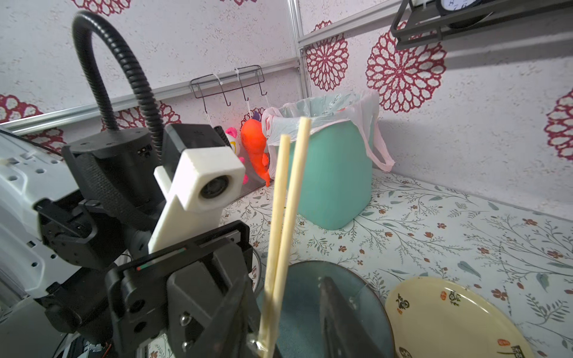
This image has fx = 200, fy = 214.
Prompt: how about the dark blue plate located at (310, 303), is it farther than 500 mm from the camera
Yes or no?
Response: no

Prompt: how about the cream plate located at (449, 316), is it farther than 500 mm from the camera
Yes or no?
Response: no

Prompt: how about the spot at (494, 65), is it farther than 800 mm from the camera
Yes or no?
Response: no

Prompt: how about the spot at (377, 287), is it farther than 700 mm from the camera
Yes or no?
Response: no

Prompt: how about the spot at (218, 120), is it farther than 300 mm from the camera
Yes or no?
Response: yes

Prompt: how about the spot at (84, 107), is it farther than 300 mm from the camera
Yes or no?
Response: yes

